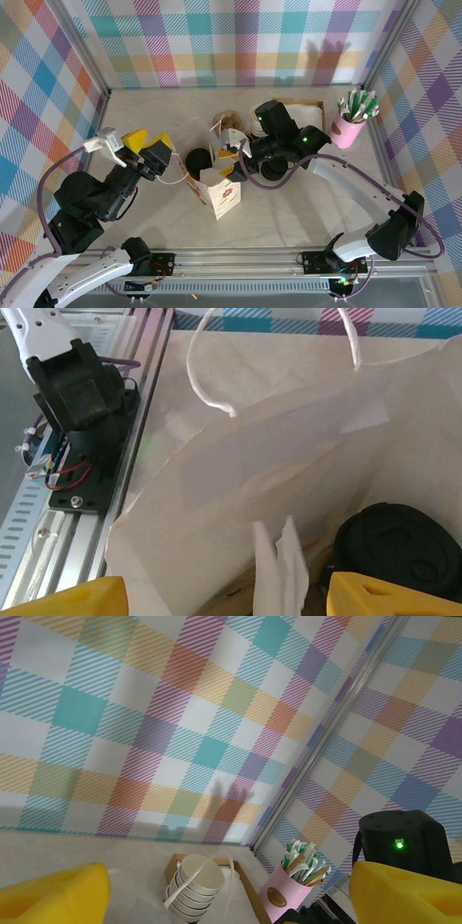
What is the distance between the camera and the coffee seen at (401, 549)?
255 mm.

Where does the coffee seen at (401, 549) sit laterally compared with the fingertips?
Right: 122 mm.

